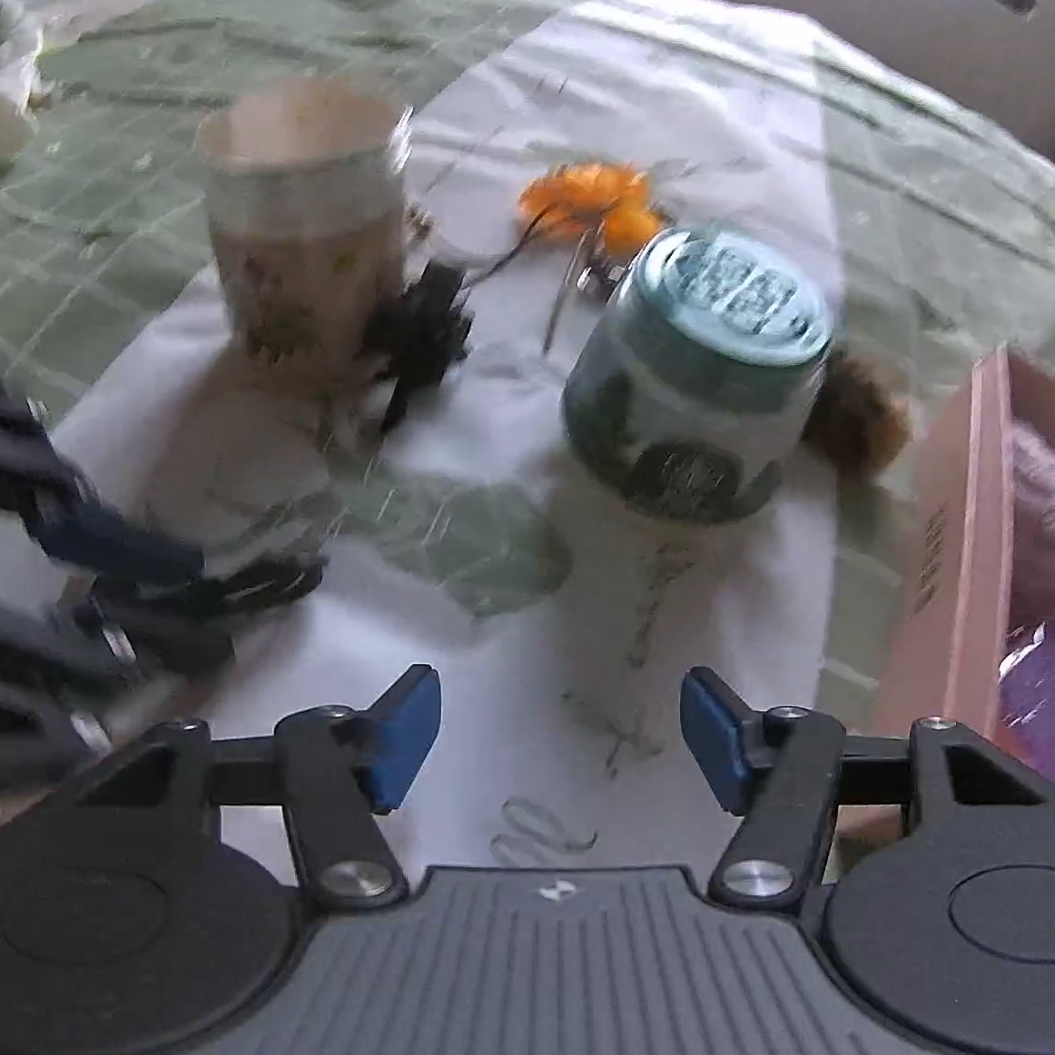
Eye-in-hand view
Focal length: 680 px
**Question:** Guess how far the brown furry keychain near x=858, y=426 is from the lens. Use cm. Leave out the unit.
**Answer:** 25.3

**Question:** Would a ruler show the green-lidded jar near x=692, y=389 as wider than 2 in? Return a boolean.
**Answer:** true

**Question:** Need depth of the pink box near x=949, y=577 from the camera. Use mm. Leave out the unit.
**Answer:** 195

